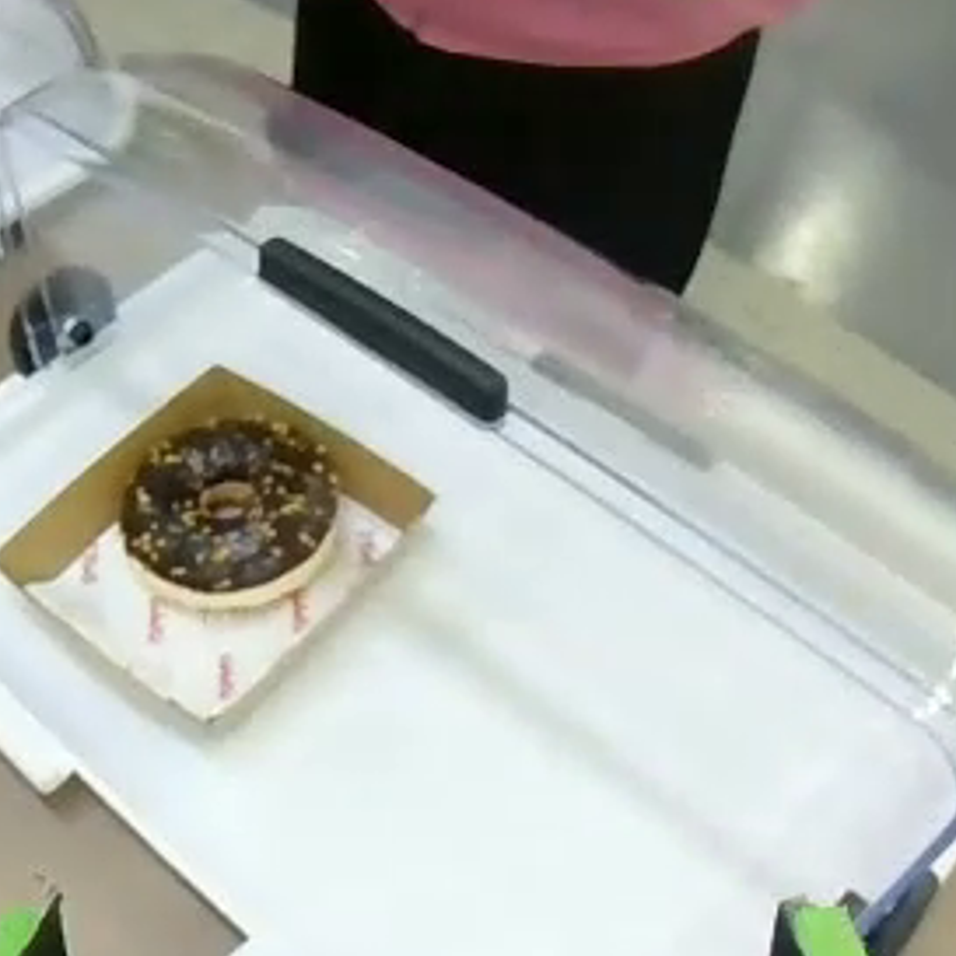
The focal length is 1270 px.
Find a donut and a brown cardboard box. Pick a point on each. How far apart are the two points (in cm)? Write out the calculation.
Donut: at (232, 502), depth ≈ 53.5 cm
Brown cardboard box: at (208, 663), depth ≈ 51.3 cm
Gap in the image plane ≈ 6.7 cm
Depth gap = 53.5 − 51.3 = 2.2 cm
Total distance = √(gap in the image plane² + depth gap²) = √(6.7² + 2.2²) = 7.1 cm
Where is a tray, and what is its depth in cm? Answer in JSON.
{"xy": [513, 933], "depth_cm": 45.2}
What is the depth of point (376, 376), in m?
0.60
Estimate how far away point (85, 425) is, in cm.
58.0
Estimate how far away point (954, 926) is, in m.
0.46
